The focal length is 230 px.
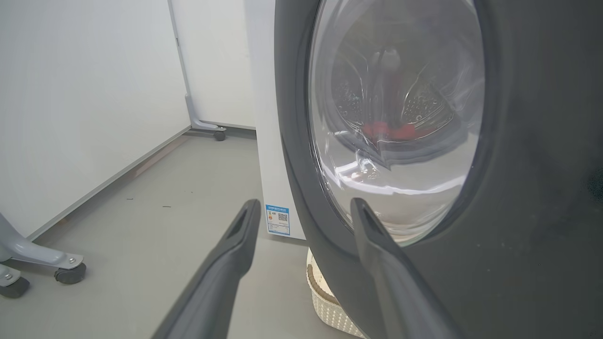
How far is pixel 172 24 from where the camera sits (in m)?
0.872

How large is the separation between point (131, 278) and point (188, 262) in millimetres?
114

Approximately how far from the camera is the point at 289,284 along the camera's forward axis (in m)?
0.526

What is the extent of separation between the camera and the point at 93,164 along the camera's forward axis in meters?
0.680

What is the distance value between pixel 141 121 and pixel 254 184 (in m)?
0.488

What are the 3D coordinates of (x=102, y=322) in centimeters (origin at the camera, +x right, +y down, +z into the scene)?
(-36.9, 26.4, 39.8)

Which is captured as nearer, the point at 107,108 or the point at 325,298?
the point at 325,298

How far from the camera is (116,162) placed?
0.745m

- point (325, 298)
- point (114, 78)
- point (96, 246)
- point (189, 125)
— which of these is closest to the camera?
point (325, 298)

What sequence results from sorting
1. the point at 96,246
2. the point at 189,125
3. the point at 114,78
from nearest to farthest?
the point at 96,246, the point at 114,78, the point at 189,125

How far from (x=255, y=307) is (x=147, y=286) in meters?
0.231

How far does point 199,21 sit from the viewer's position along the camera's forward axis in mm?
855

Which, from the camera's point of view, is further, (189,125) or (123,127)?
(189,125)

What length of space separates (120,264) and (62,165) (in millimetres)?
364

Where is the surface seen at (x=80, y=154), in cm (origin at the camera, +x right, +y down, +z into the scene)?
(-65.0, -7.3, 63.8)

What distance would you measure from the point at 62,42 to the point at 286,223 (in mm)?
751

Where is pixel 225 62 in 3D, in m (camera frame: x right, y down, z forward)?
(-0.311, -0.470, 0.913)

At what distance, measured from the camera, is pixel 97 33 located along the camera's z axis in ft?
2.044

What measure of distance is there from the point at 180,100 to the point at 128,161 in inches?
14.32

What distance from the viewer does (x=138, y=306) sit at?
0.433m

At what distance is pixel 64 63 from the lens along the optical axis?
0.564m

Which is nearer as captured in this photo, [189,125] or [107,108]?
[107,108]

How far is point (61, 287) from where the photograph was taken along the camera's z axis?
42.4 cm
